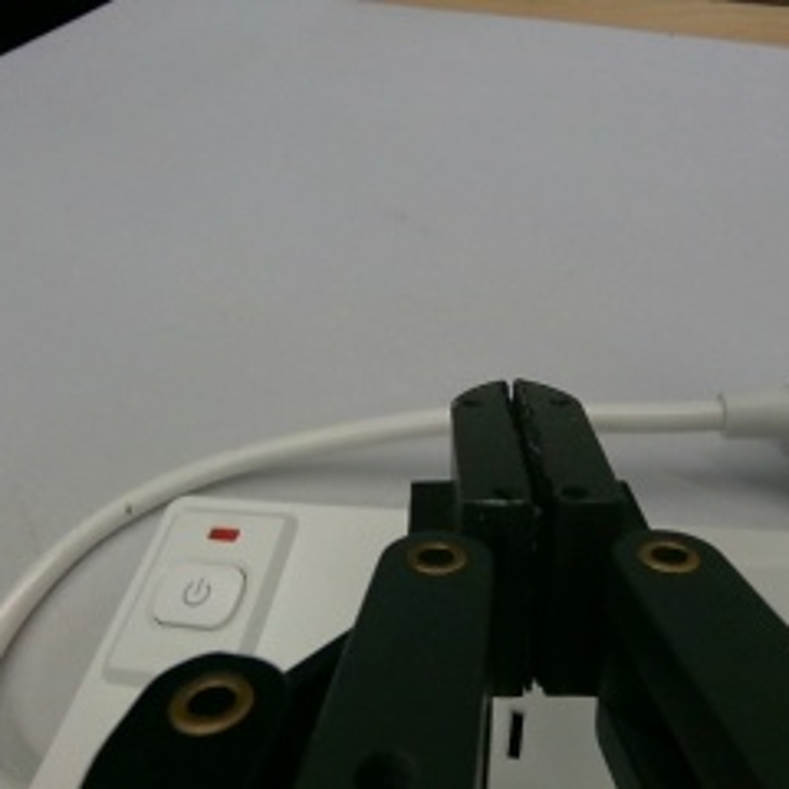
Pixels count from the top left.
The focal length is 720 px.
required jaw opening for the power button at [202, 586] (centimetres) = 1.2
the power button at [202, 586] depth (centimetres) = 14.1
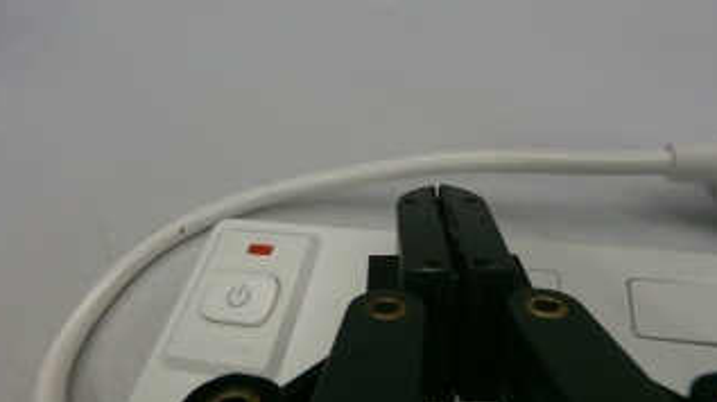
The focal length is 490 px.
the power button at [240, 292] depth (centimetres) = 11.7
